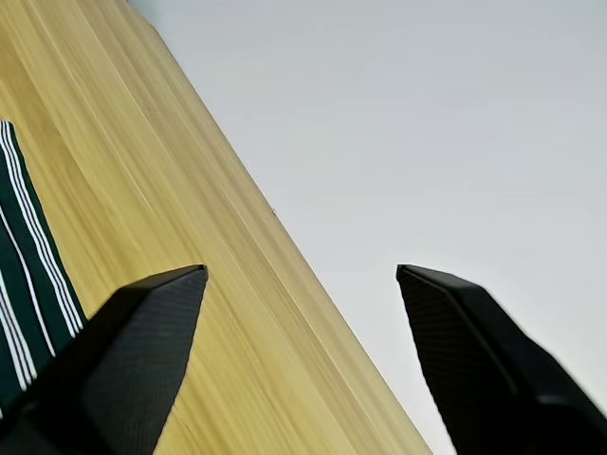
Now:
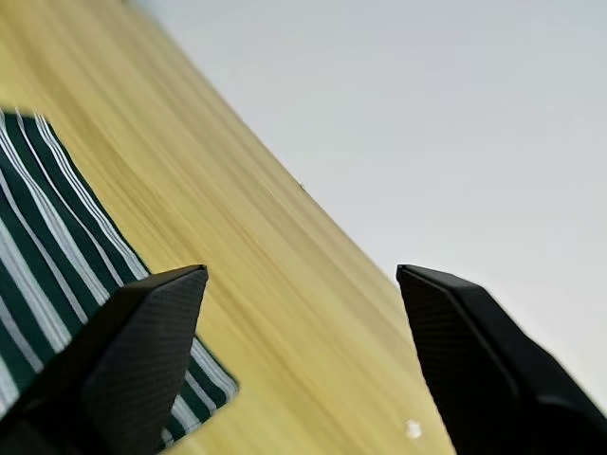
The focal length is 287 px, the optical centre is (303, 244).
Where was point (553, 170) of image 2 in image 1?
[504, 243]
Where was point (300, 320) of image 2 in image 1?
[241, 369]
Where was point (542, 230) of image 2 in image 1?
hidden
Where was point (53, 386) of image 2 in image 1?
on the gripper
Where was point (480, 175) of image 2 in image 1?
[439, 236]
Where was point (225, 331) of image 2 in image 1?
hidden
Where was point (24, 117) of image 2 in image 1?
out of view
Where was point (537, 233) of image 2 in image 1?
hidden
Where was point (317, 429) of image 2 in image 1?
out of view
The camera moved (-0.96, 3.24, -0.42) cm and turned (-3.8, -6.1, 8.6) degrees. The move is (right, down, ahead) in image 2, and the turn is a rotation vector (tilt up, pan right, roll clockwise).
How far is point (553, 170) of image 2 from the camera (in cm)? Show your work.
Same point in image 1: (504, 243)
Lens distortion: small
Without the rotation = (504, 243) rotated by (3.8, 6.1, -8.6) degrees = (551, 188)
Disparity in y = 188 − 170 = 18 px
Pixels from centre = 188 − 244 = -56 px
Depth = (focal length × move down − pixels from centre × move ahead) ÷ disparity = (287 × 3.24 − (-56) × (-0.42)) ÷ 18 = (929.88 − 23.52) ÷ 18 = 906.36 ÷ 18 = 50.4 cm
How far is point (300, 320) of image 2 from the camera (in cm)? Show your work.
Same point in image 1: (241, 369)
Lens distortion: small
Without the rotation = (241, 369) rotated by (3.8, 6.1, -8.6) degrees = (291, 351)
Disparity in y = 351 − 320 = 31 px
Pixels from centre = 351 − 244 = 107 px
Depth = (focal length × move down − pixels from centre × move ahead) ÷ disparity = (287 × 3.24 − 107 × (-0.42)) ÷ 31 = (929.88 − (-44.94)) ÷ 31 = 974.82 ÷ 31 = 31.4 cm
